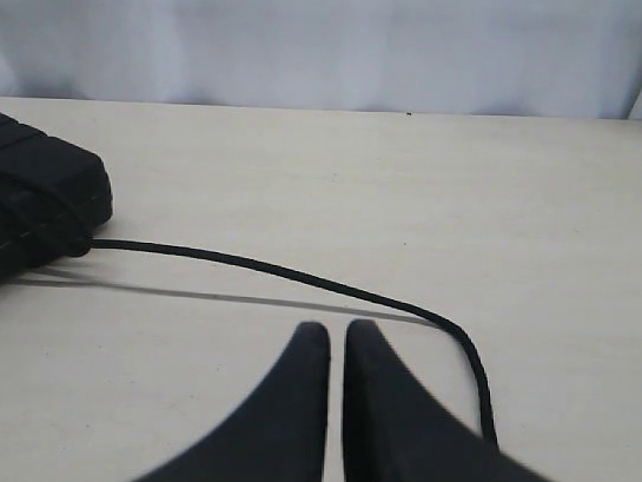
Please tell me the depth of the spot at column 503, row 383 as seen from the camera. about 14.3 inches
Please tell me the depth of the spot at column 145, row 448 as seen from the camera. about 12.4 inches
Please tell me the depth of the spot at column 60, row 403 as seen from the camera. about 13.2 inches
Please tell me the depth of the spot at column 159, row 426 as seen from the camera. about 12.9 inches
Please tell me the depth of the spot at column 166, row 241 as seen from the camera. about 18.5 inches
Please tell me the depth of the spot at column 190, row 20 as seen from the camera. about 25.7 inches
